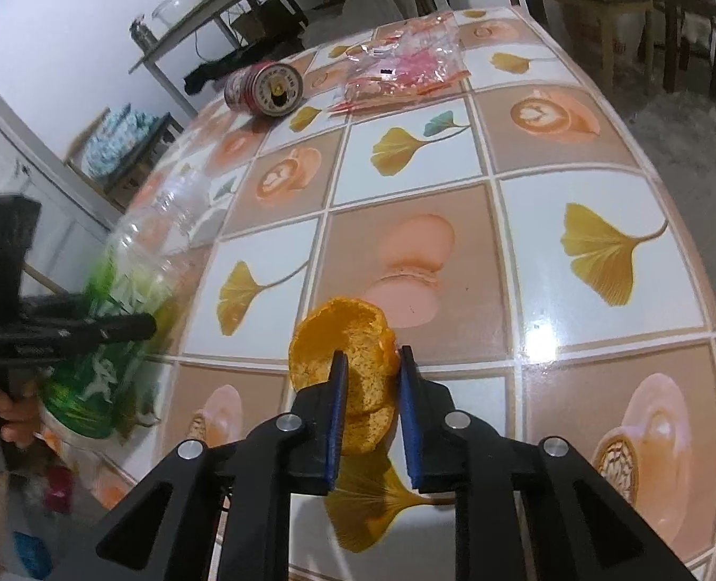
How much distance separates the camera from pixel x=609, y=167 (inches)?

4.9 in.

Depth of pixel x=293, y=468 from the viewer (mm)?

69 mm.

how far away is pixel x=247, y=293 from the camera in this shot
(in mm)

191 mm.

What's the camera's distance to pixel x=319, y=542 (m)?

0.104 m.

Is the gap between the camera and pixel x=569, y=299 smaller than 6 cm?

No.

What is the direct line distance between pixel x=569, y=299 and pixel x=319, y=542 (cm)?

14.1 cm.

